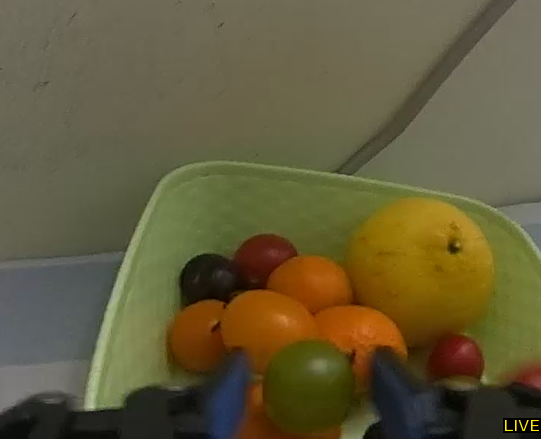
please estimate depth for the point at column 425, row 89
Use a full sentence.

The camera is separated from the point at column 425, row 89 by 281 mm.

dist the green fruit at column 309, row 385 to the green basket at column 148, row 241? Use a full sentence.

The direct distance between the green fruit at column 309, row 385 and the green basket at column 148, row 241 works out to 92 mm.

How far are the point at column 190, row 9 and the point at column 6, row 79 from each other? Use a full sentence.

In the real scene, the point at column 190, row 9 and the point at column 6, row 79 are separated by 80 mm, point to point.

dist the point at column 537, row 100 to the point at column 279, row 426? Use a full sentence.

Measured point to point, the point at column 537, row 100 and the point at column 279, row 426 are 269 mm apart.

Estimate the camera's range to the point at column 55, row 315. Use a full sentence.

From the look of it, the point at column 55, row 315 is 230 mm from the camera.

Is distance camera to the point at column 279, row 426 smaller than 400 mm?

Yes

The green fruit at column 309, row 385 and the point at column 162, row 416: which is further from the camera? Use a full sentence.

Of the green fruit at column 309, row 385 and the point at column 162, row 416, the more remote from the camera is the green fruit at column 309, row 385.

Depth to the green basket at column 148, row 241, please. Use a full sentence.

The distance between the lens and the green basket at column 148, row 241 is 209 mm.

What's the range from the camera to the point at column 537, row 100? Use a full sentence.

The point at column 537, row 100 lies at roughly 317 mm from the camera.

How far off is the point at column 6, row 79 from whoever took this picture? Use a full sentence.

From the lens, the point at column 6, row 79 is about 202 mm away.

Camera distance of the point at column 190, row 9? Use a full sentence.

Along the camera's viewing axis, the point at column 190, row 9 is 213 mm out.

